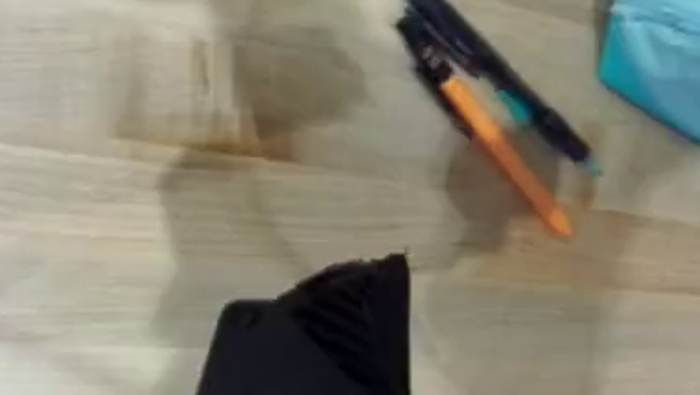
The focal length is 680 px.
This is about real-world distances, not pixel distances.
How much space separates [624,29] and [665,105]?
0.047m

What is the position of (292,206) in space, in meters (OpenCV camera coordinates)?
(-0.025, 0.004, 0.313)

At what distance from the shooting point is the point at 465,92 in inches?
12.32

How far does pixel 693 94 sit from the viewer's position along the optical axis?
1.016 ft

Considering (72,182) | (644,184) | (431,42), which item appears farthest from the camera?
(644,184)

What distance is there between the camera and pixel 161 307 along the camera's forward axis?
307 millimetres

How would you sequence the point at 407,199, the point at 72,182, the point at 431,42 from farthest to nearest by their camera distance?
the point at 407,199 > the point at 431,42 > the point at 72,182

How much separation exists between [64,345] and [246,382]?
206 millimetres

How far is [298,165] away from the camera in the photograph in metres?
0.309

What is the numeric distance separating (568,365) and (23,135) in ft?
0.983

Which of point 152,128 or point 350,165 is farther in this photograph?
point 350,165

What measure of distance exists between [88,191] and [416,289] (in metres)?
0.157

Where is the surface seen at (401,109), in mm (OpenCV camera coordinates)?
(24, -41, 316)

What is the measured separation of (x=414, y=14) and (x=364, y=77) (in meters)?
0.035

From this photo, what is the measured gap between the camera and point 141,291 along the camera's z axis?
30.3 cm

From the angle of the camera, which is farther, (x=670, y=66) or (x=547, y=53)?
(x=547, y=53)

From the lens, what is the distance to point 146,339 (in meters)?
0.309

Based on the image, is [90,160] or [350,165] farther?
[350,165]

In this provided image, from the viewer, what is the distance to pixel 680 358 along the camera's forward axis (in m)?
0.410

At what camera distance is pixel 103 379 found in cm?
30.8

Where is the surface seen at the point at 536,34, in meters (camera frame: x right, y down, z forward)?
(0.091, -0.079, 0.327)

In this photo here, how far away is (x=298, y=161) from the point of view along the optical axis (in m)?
0.309

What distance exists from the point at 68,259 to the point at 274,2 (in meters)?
0.135
